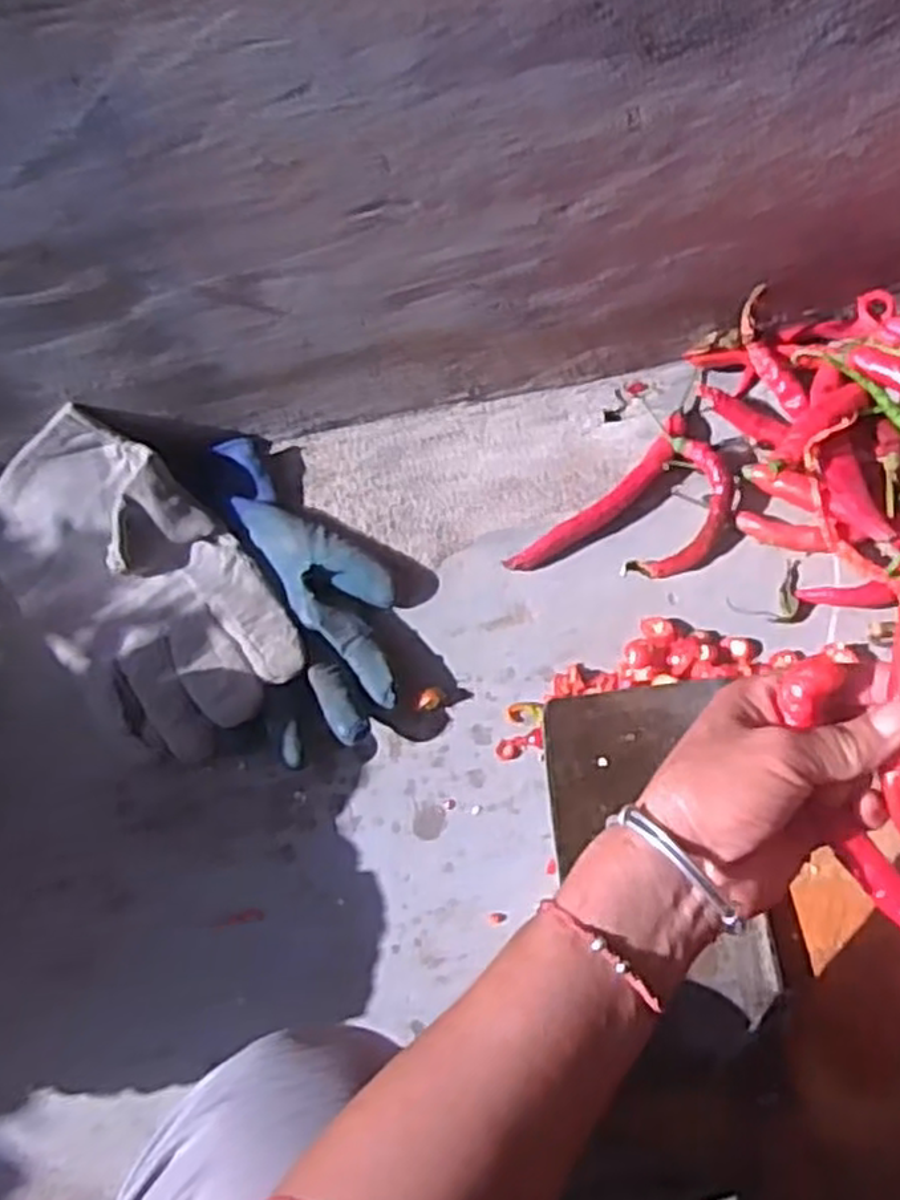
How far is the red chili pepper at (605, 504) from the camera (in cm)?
57.1
